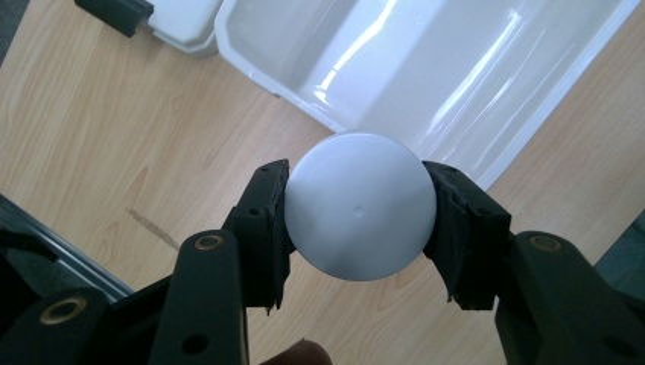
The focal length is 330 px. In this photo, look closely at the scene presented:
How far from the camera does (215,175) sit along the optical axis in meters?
0.33

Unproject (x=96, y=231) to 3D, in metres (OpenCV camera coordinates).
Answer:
(-0.246, 0.053, 0.356)

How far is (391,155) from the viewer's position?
0.09 meters

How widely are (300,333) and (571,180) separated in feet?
0.95

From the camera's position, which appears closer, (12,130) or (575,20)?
(575,20)

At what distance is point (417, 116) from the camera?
11.62 inches

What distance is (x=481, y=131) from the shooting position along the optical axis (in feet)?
0.95

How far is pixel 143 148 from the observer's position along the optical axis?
338mm

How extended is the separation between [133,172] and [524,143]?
34.8 cm

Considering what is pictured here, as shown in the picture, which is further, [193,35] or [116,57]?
[116,57]

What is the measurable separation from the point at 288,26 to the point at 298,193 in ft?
0.80

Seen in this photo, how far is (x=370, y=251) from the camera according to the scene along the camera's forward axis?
0.09 m

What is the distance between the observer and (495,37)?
0.28 meters

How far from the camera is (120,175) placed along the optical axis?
345 mm

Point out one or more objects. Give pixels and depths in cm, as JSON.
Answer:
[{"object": "white ball", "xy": [359, 206], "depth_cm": 9.2}]

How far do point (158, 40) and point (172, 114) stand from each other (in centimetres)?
7.3

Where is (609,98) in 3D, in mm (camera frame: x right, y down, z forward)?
(239, -71, 273)
